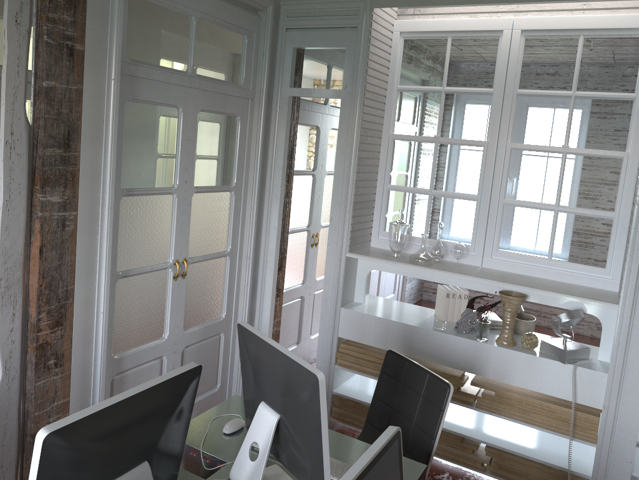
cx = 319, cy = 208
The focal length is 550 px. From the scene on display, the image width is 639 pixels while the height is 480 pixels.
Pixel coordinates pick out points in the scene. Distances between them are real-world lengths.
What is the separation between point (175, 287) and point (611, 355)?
2.29 metres

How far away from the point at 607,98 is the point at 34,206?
2873 millimetres

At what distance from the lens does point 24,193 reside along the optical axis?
2228 mm

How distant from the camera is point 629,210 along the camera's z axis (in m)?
2.93

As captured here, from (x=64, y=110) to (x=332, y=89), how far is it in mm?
1601

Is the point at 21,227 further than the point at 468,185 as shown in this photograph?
No

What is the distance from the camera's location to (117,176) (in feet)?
8.62

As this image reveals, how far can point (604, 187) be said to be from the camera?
3.01 meters

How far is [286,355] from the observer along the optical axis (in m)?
1.65

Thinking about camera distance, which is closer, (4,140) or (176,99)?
(4,140)

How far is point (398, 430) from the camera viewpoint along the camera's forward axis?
1.27 m

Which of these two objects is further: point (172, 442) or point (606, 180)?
point (606, 180)

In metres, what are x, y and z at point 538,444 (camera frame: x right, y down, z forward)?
(1.22, 1.31, 3.08)

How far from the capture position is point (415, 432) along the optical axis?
7.76 ft

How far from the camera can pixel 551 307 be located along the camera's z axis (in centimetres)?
637

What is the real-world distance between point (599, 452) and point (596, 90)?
187 cm

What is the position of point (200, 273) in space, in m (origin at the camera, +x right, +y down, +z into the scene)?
(-0.71, 0.38, 3.29)

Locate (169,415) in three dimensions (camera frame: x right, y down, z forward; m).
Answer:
(-0.39, 0.54, 1.44)

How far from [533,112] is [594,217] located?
679 millimetres

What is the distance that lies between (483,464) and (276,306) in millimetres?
1614

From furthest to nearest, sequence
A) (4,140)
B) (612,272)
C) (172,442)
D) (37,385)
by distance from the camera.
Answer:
1. (612,272)
2. (37,385)
3. (4,140)
4. (172,442)

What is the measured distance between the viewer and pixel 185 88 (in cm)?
294

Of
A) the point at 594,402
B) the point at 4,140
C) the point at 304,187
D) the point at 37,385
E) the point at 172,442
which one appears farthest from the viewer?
the point at 304,187
